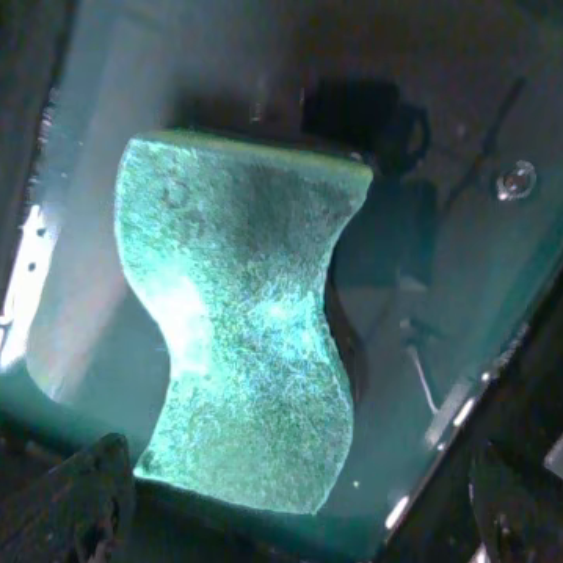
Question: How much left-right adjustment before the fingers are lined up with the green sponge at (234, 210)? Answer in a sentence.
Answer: The arm's lateral step to align the jaws with the green sponge at (234, 210) is 17 millimeters to the left.

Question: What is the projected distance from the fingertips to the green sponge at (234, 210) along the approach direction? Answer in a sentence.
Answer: For the fingertips to be even with the green sponge at (234, 210), the arm must advance 60 millimeters.

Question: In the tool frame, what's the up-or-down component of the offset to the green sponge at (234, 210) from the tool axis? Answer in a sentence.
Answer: In the end effector frame, the vertical misalignment between the approach axis and the green sponge at (234, 210) is 30 millimeters up.

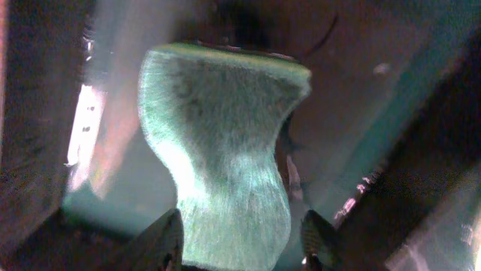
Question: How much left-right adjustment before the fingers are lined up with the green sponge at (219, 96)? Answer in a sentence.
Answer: The arm's lateral step to align the jaws with the green sponge at (219, 96) is 8 millimeters to the left.

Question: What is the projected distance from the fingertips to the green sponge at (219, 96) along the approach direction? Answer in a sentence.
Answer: For the fingertips to be even with the green sponge at (219, 96), the arm must advance 23 millimeters.

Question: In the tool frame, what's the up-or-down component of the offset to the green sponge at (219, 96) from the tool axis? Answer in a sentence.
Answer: In the end effector frame, the vertical misalignment between the approach axis and the green sponge at (219, 96) is 43 millimeters up.

